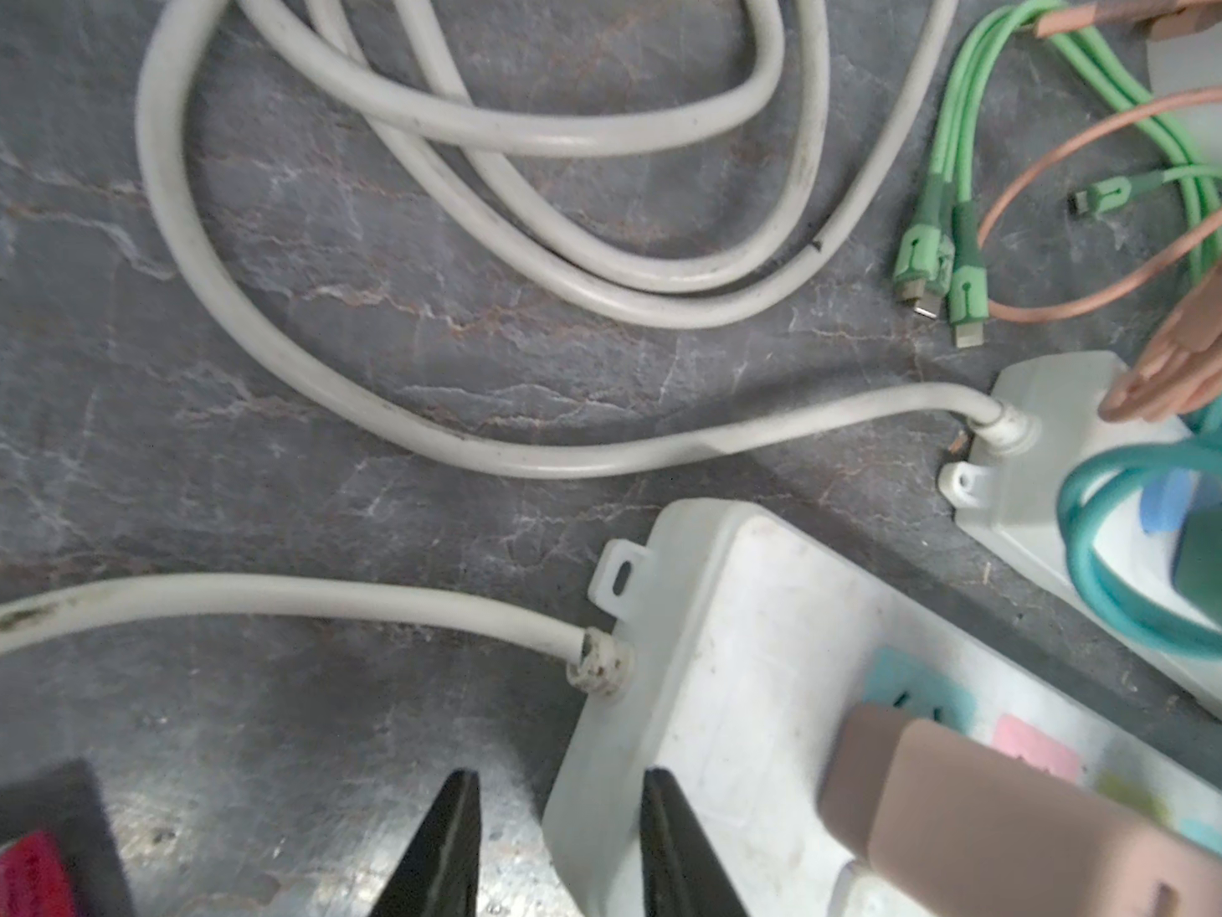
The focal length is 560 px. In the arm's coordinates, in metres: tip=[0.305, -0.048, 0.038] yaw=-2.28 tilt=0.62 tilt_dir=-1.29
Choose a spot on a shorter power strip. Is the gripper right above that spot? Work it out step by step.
Shorter power strip: at (999, 490)
Where the gripper would land: (507, 743)
Offset right in the image ≈ 0.138 m
Offset up in the image ≈ 0.051 m
Image right, in the arm's axes = (cos(yaw), sin(yaw)) = (cos(-2.28), sin(-2.28)) = (-0.651, -0.759)
Image up, in the arm's axes = (-sin(yaw), cos(yaw)) = (0.759, -0.651)
Move = offset right × image right + offset up × image up = 0.138 × (-0.651, -0.759) + 0.051 × (0.759, -0.651) = (-0.051, -0.138) m
New position = tip + move = (0.305, -0.048) + (-0.051, -0.138) = (0.254, -0.186) m
Distance to move = √((-0.051)² + (-0.138)²) = 0.147 m
Lined up (within 0.02 m)? 0.147 ≥ 0.02, so no
